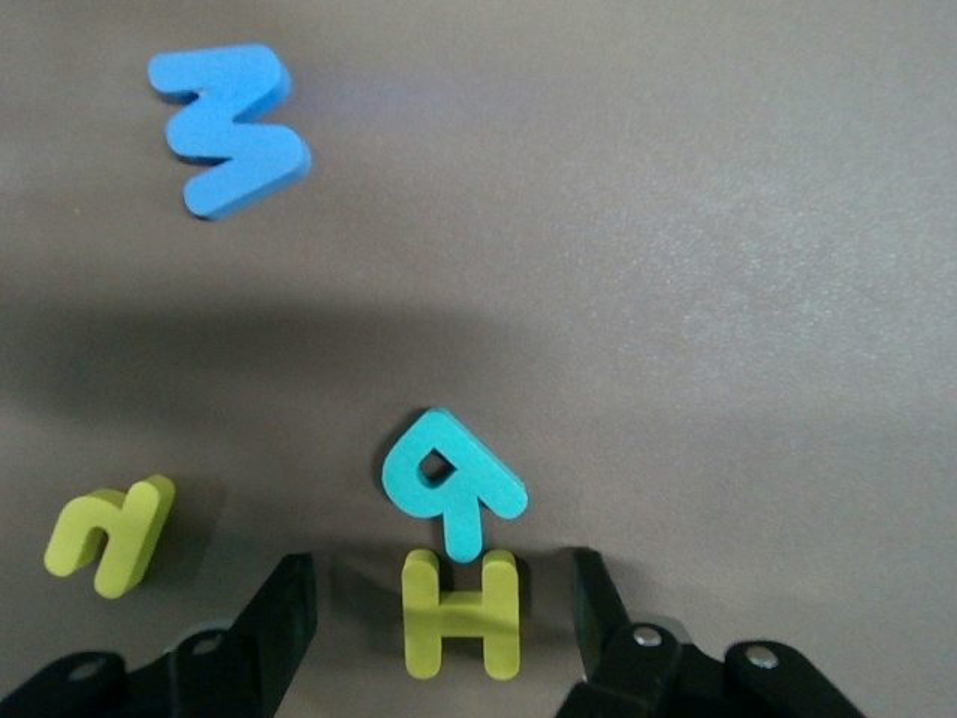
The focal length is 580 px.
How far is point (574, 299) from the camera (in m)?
0.144
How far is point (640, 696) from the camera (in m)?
0.090
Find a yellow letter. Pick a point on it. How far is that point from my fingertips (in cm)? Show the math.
Where the fingertips would meet: pixel (444, 572), depth ≈ 16.4 cm
Yellow letter: pixel (127, 519), depth ≈ 14.5 cm
Forward = object depth - fingertip depth = 14.5 - 16.4 = -1.9 cm
Right of the fingertips ≈ -7.9 cm
Down from the fingertips ≈ -2.0 cm
Total distance = sqrt(forward^2 + right^2 + down^2) = sqrt((-1.9)^2 + (-7.9)^2 + (-2.0)^2) = 8.4 cm
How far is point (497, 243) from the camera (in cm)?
14.4
